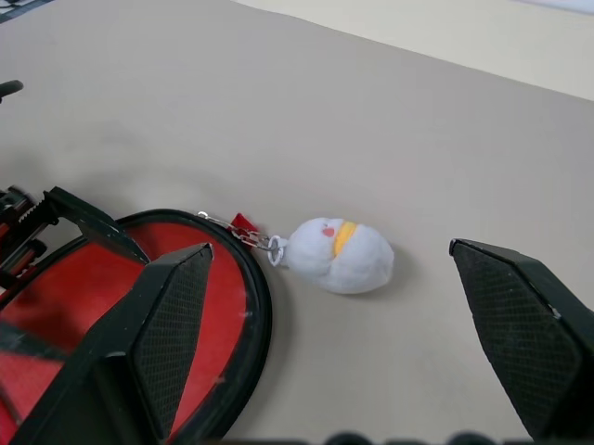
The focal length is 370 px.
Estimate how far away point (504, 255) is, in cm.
8.3
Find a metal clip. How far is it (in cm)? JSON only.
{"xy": [252, 238], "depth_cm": 26.1}
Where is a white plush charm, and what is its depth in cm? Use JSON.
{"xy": [341, 255], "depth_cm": 22.4}
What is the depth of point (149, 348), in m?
0.06
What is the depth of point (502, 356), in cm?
8.0
